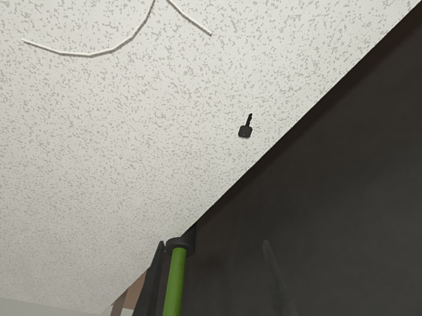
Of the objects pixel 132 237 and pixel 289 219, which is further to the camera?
pixel 132 237

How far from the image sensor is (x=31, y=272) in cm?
77.4

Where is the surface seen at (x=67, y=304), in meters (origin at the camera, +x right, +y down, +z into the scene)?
(-0.683, 0.702, 0.992)

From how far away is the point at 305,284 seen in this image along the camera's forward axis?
1.390 feet

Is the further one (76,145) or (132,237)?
(132,237)

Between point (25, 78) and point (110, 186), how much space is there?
0.825ft

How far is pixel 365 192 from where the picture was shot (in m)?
0.401

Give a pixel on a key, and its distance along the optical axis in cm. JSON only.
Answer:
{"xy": [246, 129], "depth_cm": 37.7}

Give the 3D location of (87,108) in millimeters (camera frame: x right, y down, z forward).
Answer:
(-213, -86, 359)

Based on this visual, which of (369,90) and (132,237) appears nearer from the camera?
(369,90)

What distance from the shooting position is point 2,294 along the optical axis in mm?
910

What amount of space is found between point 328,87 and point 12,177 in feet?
2.180

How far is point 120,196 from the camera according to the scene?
503 millimetres

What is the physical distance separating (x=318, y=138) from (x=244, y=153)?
0.275 meters

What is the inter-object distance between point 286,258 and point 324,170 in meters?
0.230

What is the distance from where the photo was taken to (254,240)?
0.611 metres

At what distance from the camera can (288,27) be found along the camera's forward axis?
0.282 meters

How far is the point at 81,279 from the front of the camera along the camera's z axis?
2.631 ft
